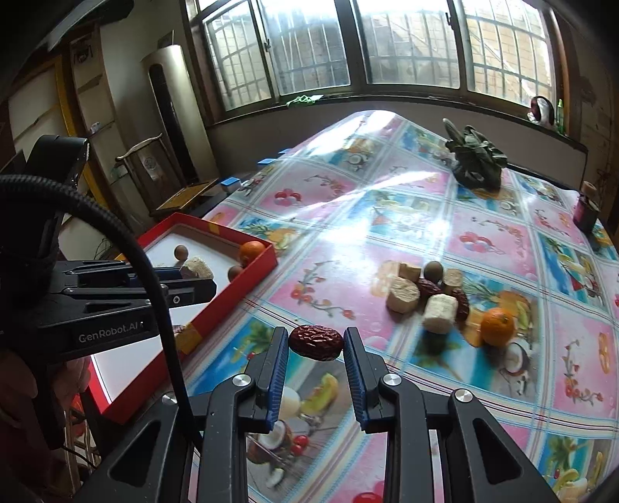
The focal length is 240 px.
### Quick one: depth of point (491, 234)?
~25.2 cm.

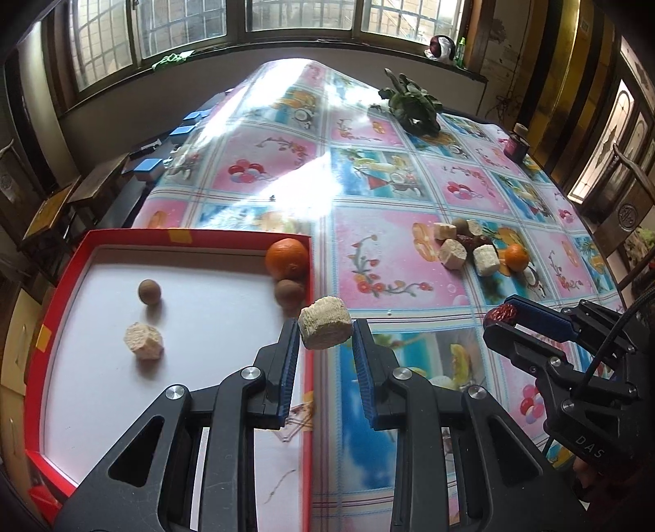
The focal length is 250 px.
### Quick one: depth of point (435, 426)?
~5.4 cm.

